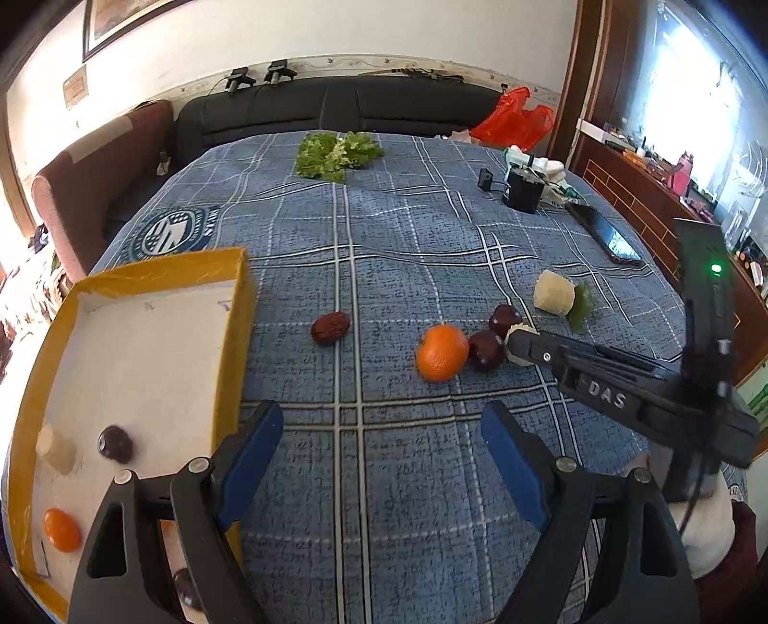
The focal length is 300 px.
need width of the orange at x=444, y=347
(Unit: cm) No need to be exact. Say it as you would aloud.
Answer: Three centimetres
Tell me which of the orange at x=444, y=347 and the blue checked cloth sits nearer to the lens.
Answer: The orange
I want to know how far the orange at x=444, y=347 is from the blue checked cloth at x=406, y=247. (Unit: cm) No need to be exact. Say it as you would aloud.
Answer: Fifteen centimetres
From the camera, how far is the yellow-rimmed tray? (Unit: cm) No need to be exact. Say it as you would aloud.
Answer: Nineteen centimetres
